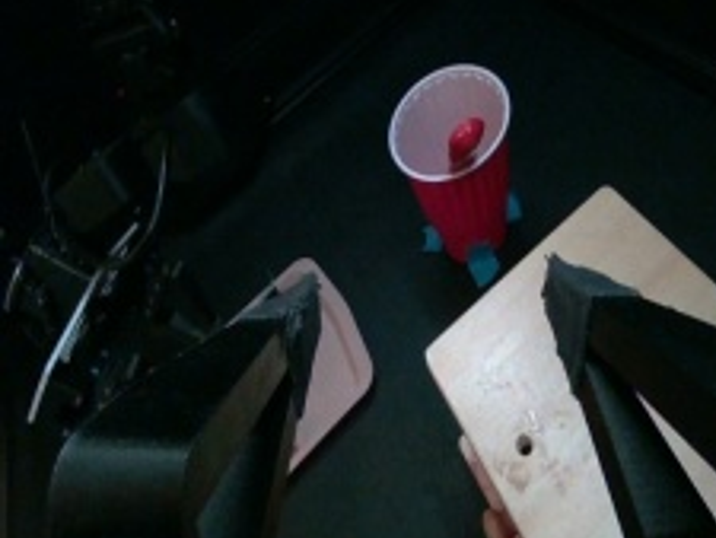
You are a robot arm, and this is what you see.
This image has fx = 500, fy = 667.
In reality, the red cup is 89 mm wide.
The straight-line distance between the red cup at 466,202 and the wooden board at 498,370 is 134 mm.
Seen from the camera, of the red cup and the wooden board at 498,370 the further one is the red cup.
